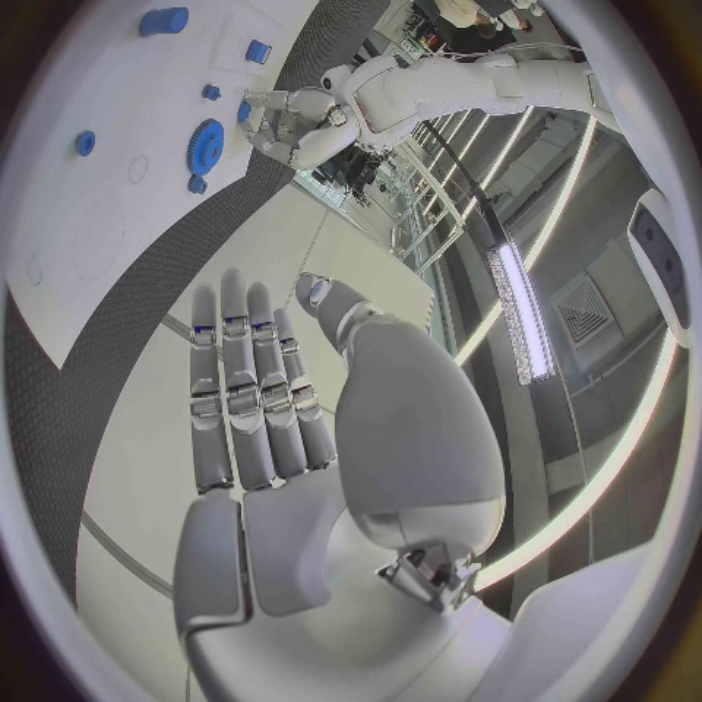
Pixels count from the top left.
**Check whether the distance from the camera to pixel (500, 379) exceeds 4 m. Yes or no?**
no

**For this image, determine the depth of pixel (481, 356). I need it in meters. Leave out the unit.**
2.09

**How much distance lies between pixel (249, 233) and pixel (481, 356), point to point in meters? Leave out the unit.**
2.61

**Is pixel (411, 291) less than 2 m away from where the picture was taken? Yes or no?**
yes

**Quick one: depth of pixel (237, 187) in meters? Leave out the unit.**
0.32

**Find the depth of pixel (272, 266). I need it in meters. Leave out the unit.**
1.24

**What's the camera depth reading for pixel (277, 208) in meters? Leave out the unit.**
1.18

